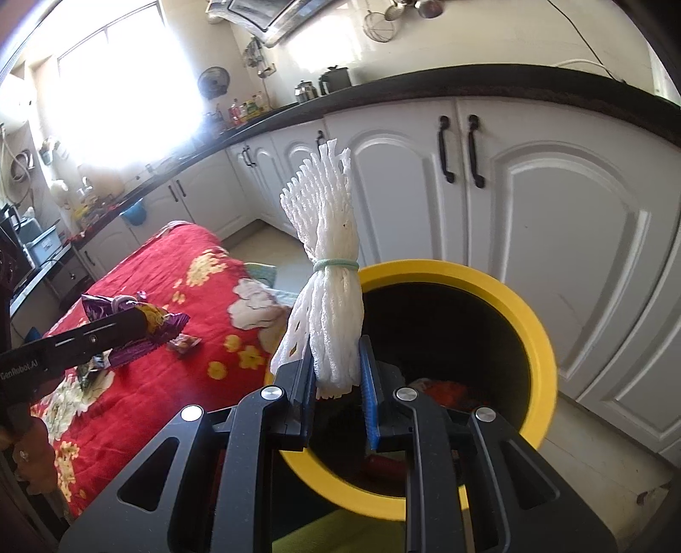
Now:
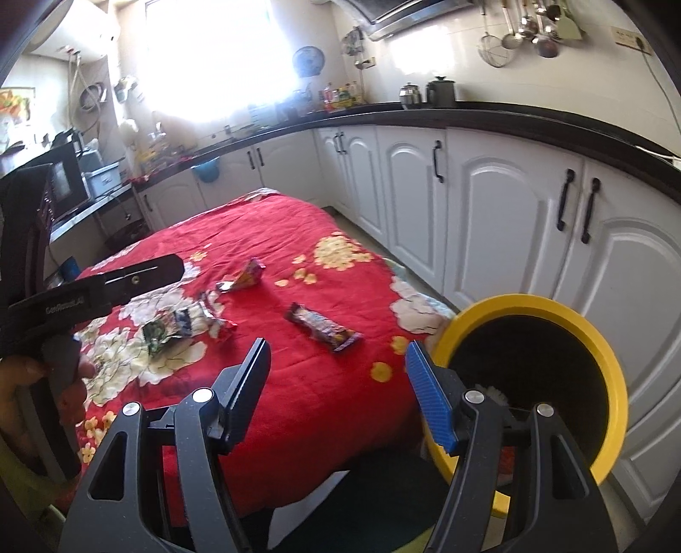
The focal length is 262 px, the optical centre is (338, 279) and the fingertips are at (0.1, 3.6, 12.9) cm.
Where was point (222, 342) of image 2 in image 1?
[121, 368]
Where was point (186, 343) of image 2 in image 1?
[102, 375]
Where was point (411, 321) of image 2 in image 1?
[244, 318]
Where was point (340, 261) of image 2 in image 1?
[201, 277]
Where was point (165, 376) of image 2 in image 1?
[90, 404]
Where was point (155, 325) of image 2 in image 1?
[83, 365]
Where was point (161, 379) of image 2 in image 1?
[88, 406]
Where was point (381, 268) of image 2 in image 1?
[232, 274]
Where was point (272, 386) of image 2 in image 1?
[145, 395]
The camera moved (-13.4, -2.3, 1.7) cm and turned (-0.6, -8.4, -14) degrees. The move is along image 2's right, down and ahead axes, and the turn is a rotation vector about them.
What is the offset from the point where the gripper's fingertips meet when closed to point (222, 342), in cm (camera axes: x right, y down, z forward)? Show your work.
In image 1: (121, 368)
Lens distortion: too large to triangulate
Depth ≈ 25.8 cm
Right of the camera ≈ -12.6 cm
Down from the camera ≈ 6.9 cm
From the fingertips = (right, down, depth) − fingertips = (-12.6, 6.9, 25.8) − (0.1, 3.6, 12.9) = (-12.7, 3.3, 12.9) cm
Between the fingers? no
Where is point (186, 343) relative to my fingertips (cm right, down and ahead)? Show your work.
In image 1: (102, 375)
Lens distortion: too large to triangulate
Depth ≈ 26.0 cm
Right of the camera ≈ -17.7 cm
Down from the camera ≈ 7.5 cm
From the fingertips = (right, down, depth) − fingertips = (-17.7, 7.5, 26.0) − (0.1, 3.6, 12.9) = (-17.8, 3.9, 13.1) cm
Between the fingers? no
